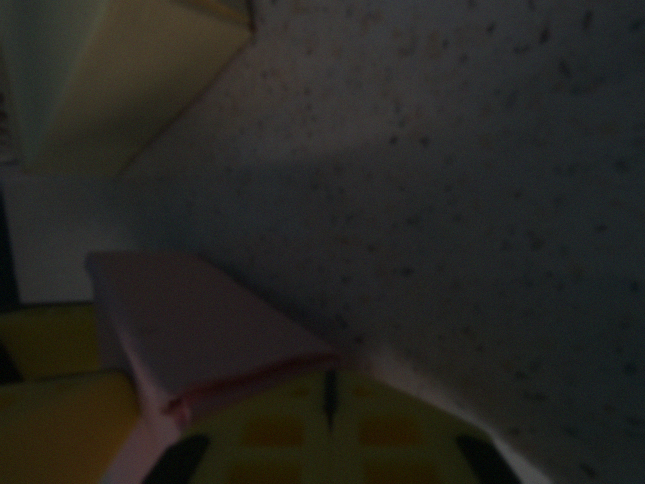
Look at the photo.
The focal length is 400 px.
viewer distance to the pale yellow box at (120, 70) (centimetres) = 13
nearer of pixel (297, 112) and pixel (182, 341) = pixel (182, 341)
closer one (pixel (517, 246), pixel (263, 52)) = pixel (517, 246)
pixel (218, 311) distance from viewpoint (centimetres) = 11
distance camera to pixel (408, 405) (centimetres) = 7
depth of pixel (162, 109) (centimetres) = 16
